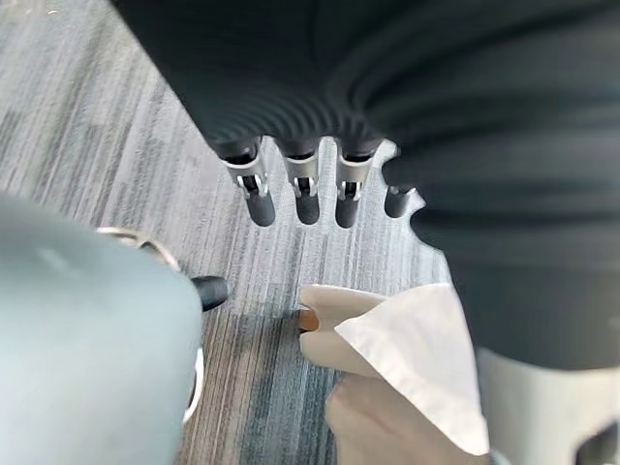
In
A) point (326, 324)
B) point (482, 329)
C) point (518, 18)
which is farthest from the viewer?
point (326, 324)

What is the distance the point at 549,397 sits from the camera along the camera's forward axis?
62 mm

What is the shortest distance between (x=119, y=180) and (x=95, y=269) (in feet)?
1.592

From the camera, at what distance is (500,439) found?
0.072 meters

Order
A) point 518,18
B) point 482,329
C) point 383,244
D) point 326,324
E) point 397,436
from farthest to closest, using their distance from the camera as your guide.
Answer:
point 383,244 > point 326,324 > point 397,436 > point 482,329 > point 518,18

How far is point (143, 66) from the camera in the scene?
22.13 inches

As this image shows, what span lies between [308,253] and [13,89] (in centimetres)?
59.1

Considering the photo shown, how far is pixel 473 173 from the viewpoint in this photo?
0.054m

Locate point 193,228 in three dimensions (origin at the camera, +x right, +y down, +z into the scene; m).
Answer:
(-0.241, -0.026, 0.565)

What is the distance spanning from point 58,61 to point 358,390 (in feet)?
2.401

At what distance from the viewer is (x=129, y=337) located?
0.131 m

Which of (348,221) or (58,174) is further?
(58,174)

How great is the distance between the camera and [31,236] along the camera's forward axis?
5.06 inches

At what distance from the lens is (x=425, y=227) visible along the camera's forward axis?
68mm

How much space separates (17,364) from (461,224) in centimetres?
14.0

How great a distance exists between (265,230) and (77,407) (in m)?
0.518

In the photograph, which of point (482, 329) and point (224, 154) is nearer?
point (482, 329)

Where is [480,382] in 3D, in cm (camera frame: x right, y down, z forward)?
(4.2, 3.6, 7.6)

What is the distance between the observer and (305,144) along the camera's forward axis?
0.413 ft

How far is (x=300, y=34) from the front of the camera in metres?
0.054

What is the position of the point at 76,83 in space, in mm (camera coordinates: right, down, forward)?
(-432, -282, 520)

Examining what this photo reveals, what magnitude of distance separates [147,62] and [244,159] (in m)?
0.614

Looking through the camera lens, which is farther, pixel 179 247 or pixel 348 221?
pixel 179 247
